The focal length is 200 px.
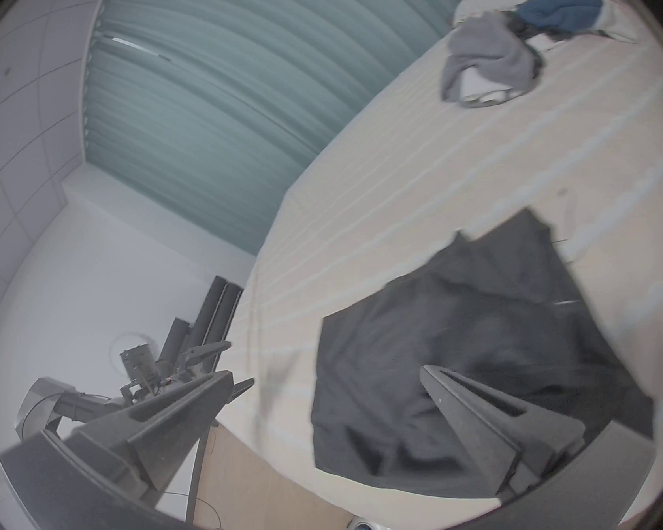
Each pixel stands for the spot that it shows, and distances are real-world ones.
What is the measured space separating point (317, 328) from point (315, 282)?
0.110m

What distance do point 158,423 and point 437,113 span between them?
56.5cm

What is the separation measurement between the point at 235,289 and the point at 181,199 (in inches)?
48.07

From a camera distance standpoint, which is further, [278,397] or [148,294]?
[148,294]

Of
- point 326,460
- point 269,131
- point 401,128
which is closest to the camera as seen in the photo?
point 326,460

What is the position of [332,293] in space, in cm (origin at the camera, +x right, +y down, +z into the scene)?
(0.2, 5.0, 35.8)

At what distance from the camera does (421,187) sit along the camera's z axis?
300 millimetres

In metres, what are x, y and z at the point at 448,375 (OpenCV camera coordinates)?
(0.050, 0.046, 0.073)

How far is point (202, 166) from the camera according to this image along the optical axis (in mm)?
1598

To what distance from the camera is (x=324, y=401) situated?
0.724ft

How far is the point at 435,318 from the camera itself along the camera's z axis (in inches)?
6.95

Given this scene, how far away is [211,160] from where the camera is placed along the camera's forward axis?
5.081 feet

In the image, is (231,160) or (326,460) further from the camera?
(231,160)

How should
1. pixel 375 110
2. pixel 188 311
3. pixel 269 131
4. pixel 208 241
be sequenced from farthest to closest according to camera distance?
pixel 208 241 > pixel 188 311 > pixel 269 131 > pixel 375 110

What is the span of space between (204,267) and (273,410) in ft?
7.480

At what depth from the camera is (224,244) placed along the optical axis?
7.825 feet

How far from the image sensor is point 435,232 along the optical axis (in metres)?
0.242

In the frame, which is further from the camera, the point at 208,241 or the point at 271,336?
the point at 208,241

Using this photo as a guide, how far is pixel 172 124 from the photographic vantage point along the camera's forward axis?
125.0cm

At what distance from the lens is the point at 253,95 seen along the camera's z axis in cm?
114.0

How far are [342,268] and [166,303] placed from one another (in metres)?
2.338

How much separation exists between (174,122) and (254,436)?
215.7 centimetres

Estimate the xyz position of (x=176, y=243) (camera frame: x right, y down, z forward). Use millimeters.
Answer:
(-1776, -258, 1978)
